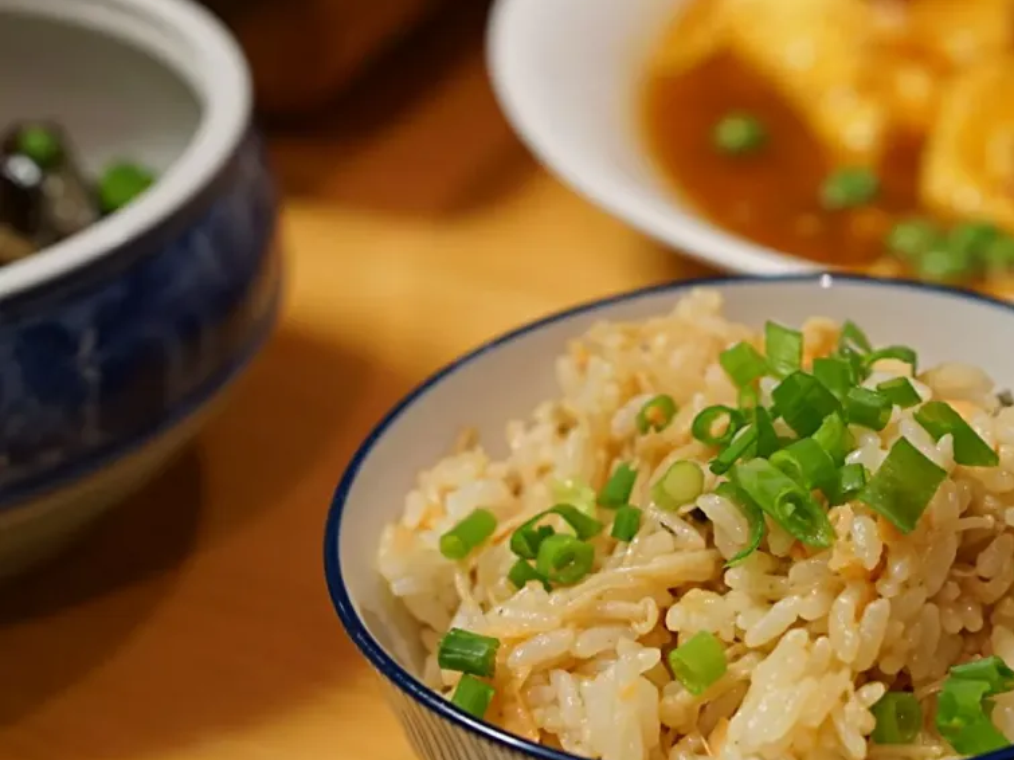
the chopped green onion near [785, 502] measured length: 0.015 m
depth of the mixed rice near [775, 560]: 0.279 m
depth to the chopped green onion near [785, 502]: 0.274 m
